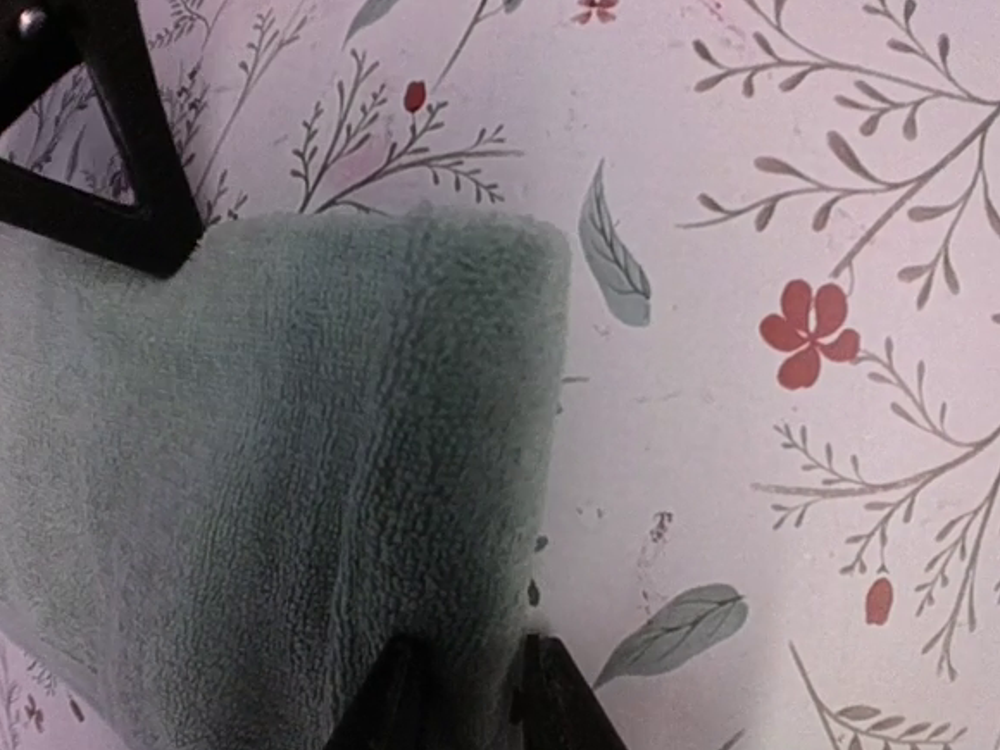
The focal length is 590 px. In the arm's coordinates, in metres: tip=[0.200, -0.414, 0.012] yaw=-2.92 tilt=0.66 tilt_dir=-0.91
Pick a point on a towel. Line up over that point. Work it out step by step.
Towel: pixel (256, 466)
Where the gripper would land: (476, 661)
Offset right in the picture ≈ -0.043 m
Offset up in the picture ≈ 0.034 m
Picture right, in the arm's axes = (cos(yaw), sin(yaw)) = (cos(-2.92), sin(-2.92)) = (-0.976, -0.220)
Picture up, in the arm's axes = (-sin(yaw), cos(yaw)) = (0.220, -0.976)
Move = offset right × picture right + offset up × picture up = -0.043 × (-0.976, -0.220) + 0.034 × (0.220, -0.976) = (0.049, -0.024) m
New position = tip + move = (0.200, -0.414) + (0.049, -0.024) = (0.249, -0.438) m
Length of the move = √(0.049² + (-0.024)²) = 0.055 m
Already lined up (within 0.02 m)? 0.055 ≥ 0.02, so no
